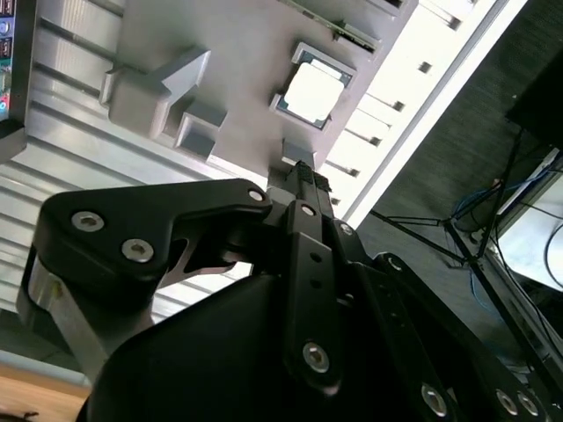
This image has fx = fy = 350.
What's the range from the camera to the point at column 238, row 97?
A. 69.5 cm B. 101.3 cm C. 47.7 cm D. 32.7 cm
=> D
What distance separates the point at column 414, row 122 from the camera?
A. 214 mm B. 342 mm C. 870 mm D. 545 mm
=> B
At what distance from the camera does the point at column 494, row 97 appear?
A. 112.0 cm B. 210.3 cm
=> A
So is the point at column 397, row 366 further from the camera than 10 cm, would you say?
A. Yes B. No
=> B
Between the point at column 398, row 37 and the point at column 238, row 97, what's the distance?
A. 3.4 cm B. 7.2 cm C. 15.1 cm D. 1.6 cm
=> C
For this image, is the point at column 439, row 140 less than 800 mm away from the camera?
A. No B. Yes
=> A
